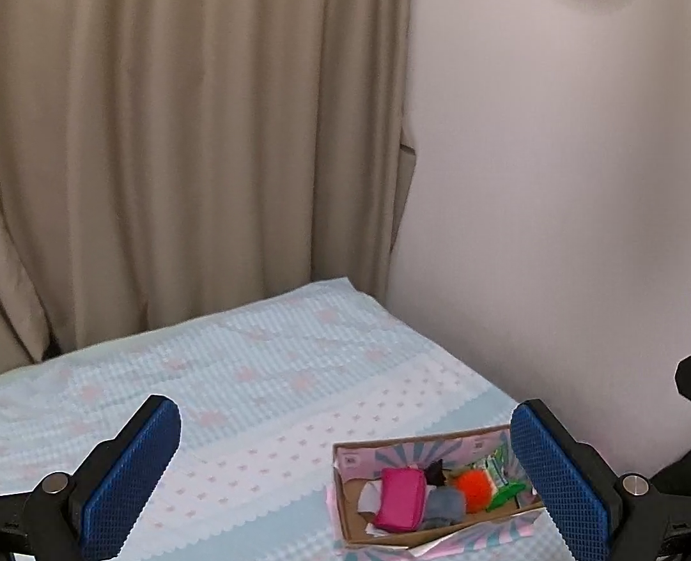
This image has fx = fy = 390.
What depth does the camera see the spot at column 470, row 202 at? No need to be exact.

35 inches.

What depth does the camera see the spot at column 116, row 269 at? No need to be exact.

32 inches.

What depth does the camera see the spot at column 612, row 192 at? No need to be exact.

23 inches.

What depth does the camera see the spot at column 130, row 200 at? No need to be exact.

32 inches.

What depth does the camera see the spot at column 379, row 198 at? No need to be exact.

43 inches.

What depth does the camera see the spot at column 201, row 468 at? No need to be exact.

23 inches.

